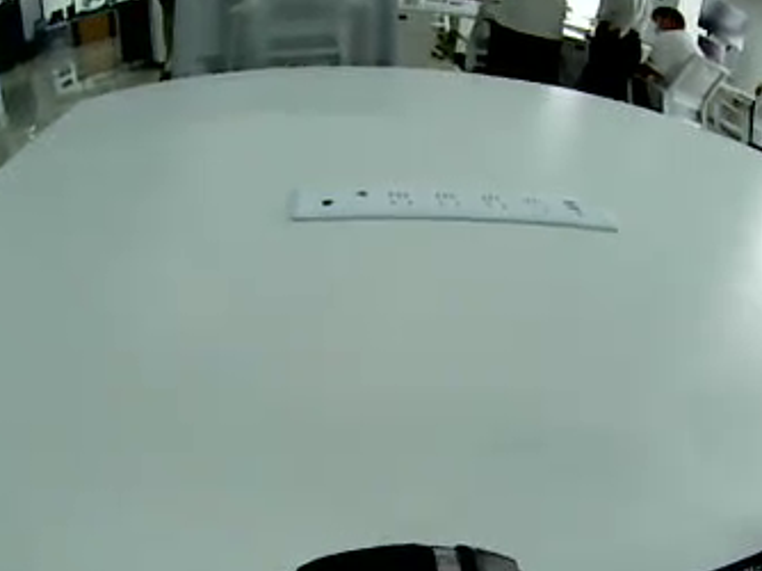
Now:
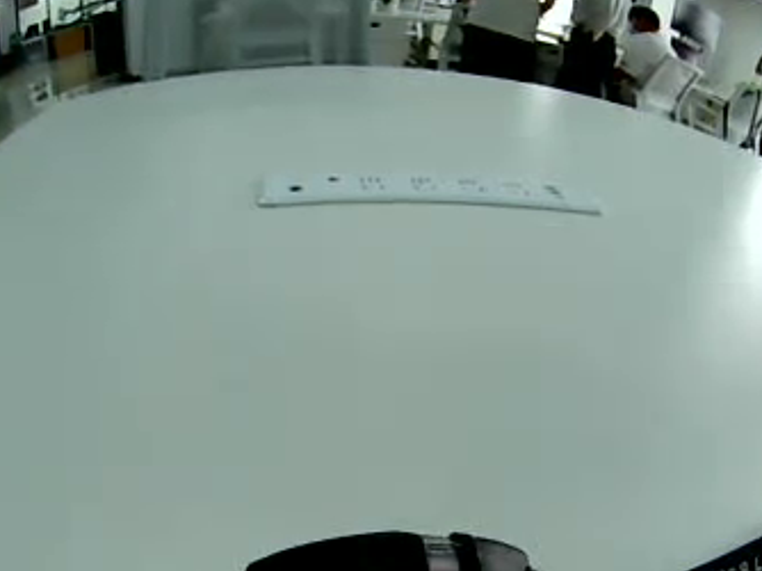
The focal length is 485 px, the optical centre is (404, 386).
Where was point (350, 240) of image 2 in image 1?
[377, 257]
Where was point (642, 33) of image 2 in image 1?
[668, 31]
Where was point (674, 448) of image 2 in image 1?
[674, 468]
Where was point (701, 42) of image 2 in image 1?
[728, 40]
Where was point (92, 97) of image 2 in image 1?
[118, 94]
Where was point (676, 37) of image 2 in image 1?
[703, 35]
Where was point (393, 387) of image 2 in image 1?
[415, 405]
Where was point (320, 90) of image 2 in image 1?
[347, 94]
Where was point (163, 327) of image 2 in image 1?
[200, 342]
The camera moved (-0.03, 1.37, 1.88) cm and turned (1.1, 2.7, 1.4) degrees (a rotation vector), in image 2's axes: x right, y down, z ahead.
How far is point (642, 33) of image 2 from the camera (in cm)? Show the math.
Same point in image 1: (668, 31)
Lens distortion: too large to triangulate
Depth: about 245.7 cm
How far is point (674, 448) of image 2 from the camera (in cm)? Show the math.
Same point in image 1: (674, 468)
Lens distortion: too large to triangulate
Depth: about 21.3 cm
